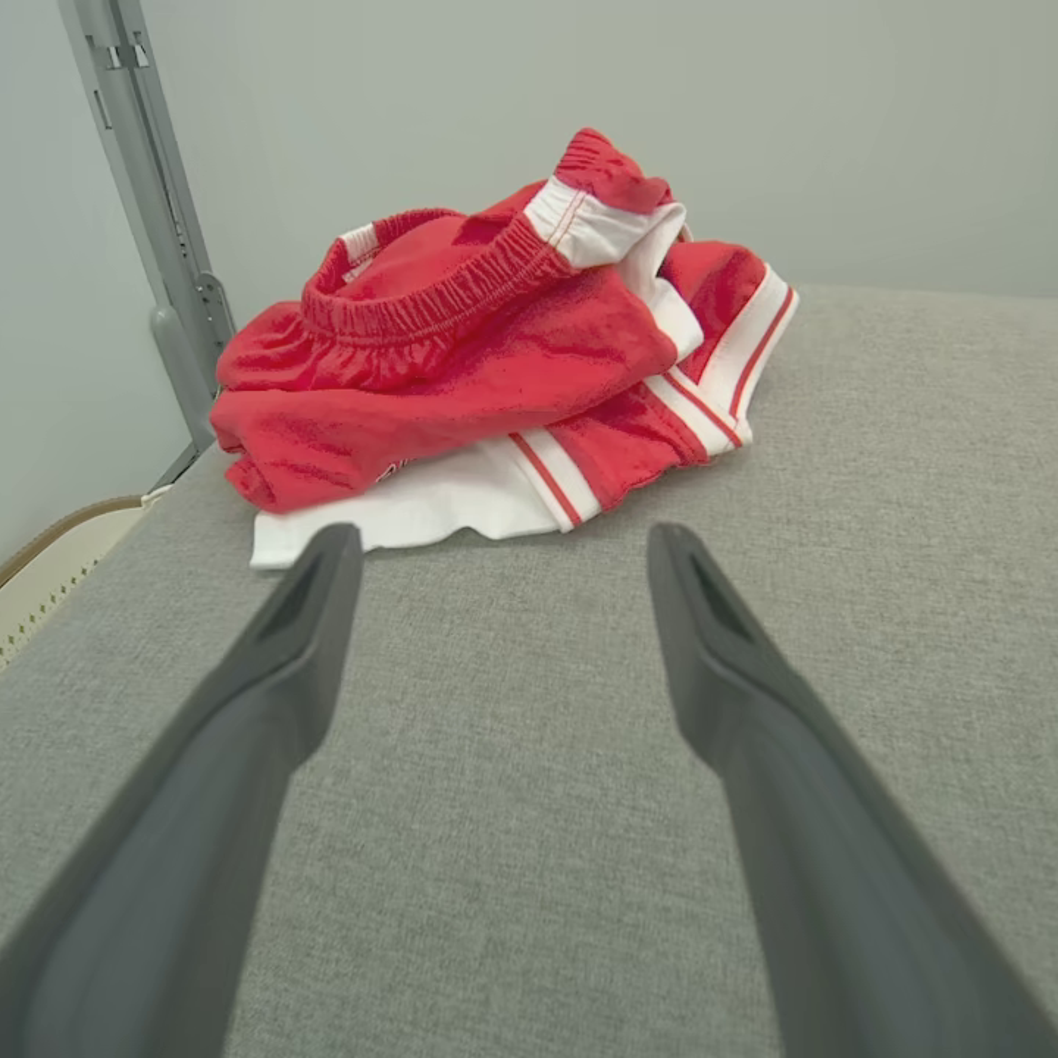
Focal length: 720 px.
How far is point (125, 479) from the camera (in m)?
0.765
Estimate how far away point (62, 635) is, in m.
0.278
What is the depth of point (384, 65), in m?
0.721
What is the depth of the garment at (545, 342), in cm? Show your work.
Physical span ≈ 24.0 cm
Endpoints: (229, 481), (753, 252)
Span in pixels = sqrt((753 - 229)^2 + (481 - 252)^2) = 572 px
Distance from the camera = focal length * physical span / span in pixels = 720 * 24.0 / 572 = 30.2 cm
